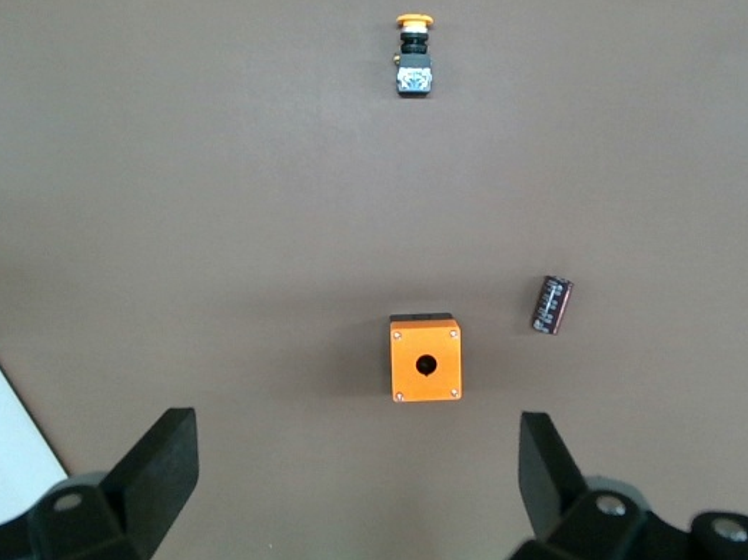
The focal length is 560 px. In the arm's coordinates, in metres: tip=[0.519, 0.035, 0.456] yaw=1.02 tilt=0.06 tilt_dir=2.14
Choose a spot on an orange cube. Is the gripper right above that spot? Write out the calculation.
Orange cube: pixel (426, 357)
Where the gripper would land: (375, 253)
Gap right in the picture ≈ 0.053 m
Gap up in the picture ≈ -0.106 m
Picture right, in the arm's axes = (cos(yaw), sin(yaw)) = (cos(1.02), sin(1.02)) = (0.523, 0.852)
Picture up, in the arm's axes = (-sin(yaw), cos(yaw)) = (-0.852, 0.523)
Move = gap right × picture right + gap up × picture up = 0.053 × (0.523, 0.852) + (-0.106) × (-0.852, 0.523) = (0.118, -0.010) m
New position = tip + move = (0.519, 0.035) + (0.118, -0.010) = (0.637, 0.025) m
Distance to move = √(0.118² + (-0.010)²) = 0.118 m
Lined up (within 0.02 m)? 0.118 ≥ 0.02, so no
